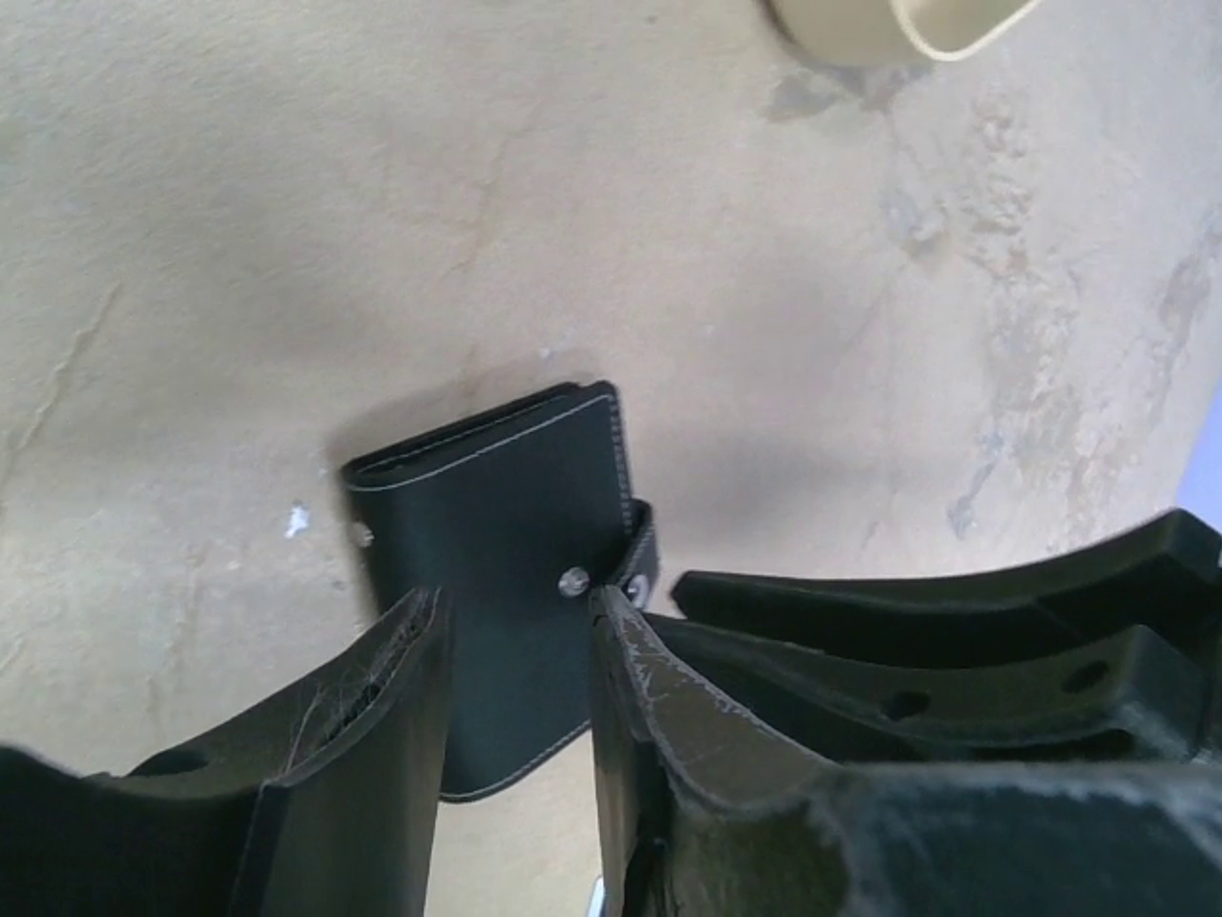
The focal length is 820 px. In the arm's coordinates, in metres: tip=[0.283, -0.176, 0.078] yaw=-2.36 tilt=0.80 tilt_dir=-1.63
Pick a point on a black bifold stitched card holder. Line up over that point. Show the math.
Black bifold stitched card holder: pixel (501, 520)
Going straight down, the gripper lands at: (381, 513)
Offset right in the image ~ 0.031 m
Offset up in the image ~ -0.008 m
Image right, in the arm's axes = (cos(yaw), sin(yaw)) = (cos(-2.36), sin(-2.36)) = (-0.710, -0.704)
Image up, in the arm's axes = (-sin(yaw), cos(yaw)) = (0.704, -0.710)
Move = offset right * image right + offset up * image up = 0.031 * (-0.710, -0.704) + (-0.008) * (0.704, -0.710) = (-0.028, -0.016) m
Goal = tip + move = (0.283, -0.176) + (-0.028, -0.016) = (0.255, -0.192) m
Distance to move = sqrt((-0.028)**2 + (-0.016)**2) = 0.032 m
Lined up before the move (within 0.02 m)? 0.032 >= 0.02, so no
